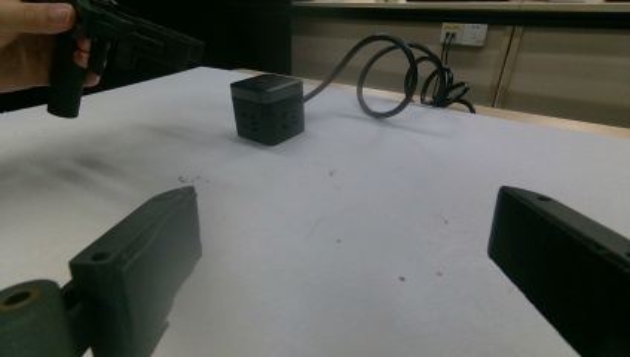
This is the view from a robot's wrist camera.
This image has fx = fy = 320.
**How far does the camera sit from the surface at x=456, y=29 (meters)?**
1.288 meters

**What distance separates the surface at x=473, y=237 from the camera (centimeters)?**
21.0 centimeters

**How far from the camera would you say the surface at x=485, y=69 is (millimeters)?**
1360 millimeters

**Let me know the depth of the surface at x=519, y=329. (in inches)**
6.1 inches

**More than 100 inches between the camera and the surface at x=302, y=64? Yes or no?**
no

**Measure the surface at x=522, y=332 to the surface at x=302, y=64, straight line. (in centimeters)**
168.9 centimeters

